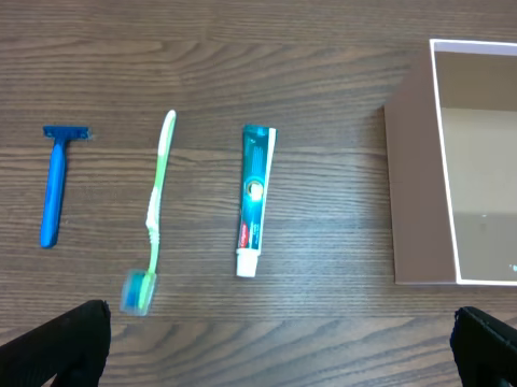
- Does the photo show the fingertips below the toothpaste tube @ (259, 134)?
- Yes
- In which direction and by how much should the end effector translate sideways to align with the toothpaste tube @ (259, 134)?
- 2.3 cm to the left
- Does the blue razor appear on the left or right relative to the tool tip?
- Left
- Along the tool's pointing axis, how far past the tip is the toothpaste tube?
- About 26.1 cm
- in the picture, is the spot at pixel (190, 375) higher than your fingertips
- No
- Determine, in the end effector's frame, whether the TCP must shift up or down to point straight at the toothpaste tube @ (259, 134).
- Down
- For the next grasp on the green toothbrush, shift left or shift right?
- Left
